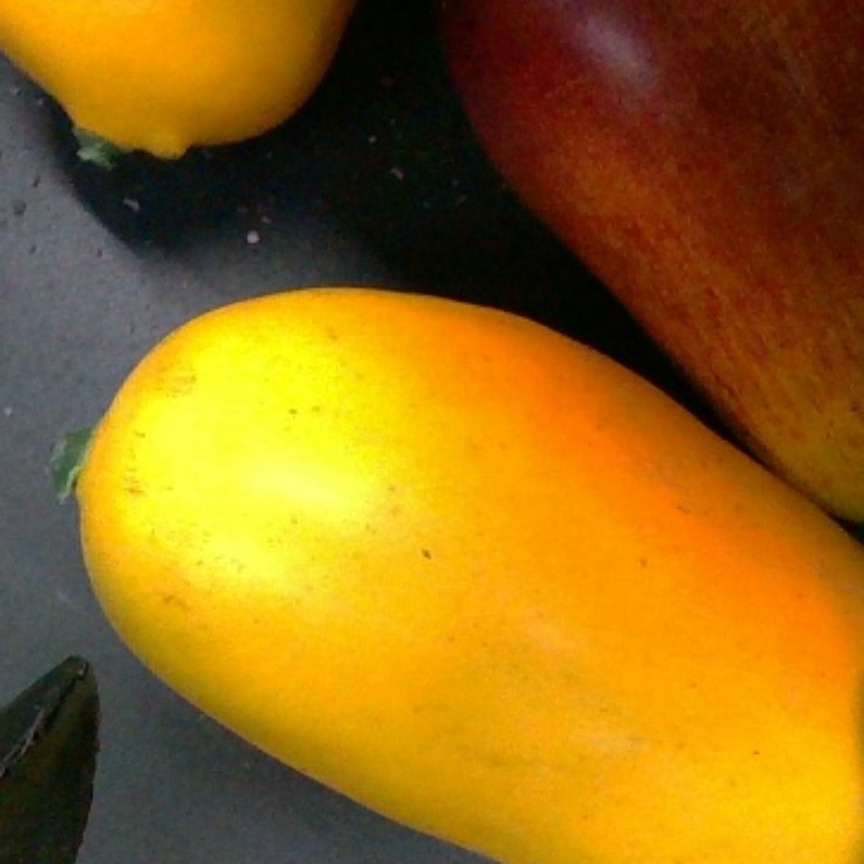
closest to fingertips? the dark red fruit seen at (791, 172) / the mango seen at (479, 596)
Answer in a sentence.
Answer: Between the dark red fruit seen at (791, 172) and the mango seen at (479, 596), my fingertips are closest to the mango.
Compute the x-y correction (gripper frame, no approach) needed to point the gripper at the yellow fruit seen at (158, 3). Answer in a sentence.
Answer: To center the yellow fruit seen at (158, 3) on the tool axis, the gripper moves 3.3 centimetres to the left and 6.5 centimetres up.
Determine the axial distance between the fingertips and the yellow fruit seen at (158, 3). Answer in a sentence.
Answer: In the pointing direction, the distance still to close between the jaws and the yellow fruit seen at (158, 3) is 3.0 centimetres.
